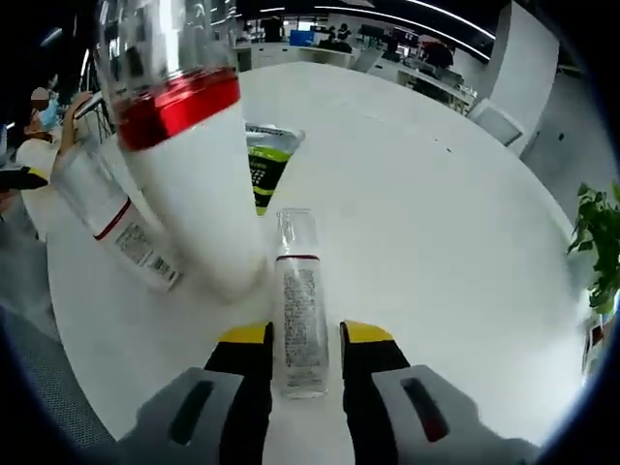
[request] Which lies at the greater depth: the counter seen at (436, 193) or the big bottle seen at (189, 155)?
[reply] counter
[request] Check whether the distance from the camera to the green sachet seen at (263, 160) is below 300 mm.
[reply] yep
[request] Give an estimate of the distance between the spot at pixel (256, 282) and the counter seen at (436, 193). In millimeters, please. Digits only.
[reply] 229
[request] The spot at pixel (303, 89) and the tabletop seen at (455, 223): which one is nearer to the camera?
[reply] tabletop seen at (455, 223)
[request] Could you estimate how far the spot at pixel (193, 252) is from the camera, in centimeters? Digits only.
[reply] 8.4
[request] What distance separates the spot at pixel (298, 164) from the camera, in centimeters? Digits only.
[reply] 22.1
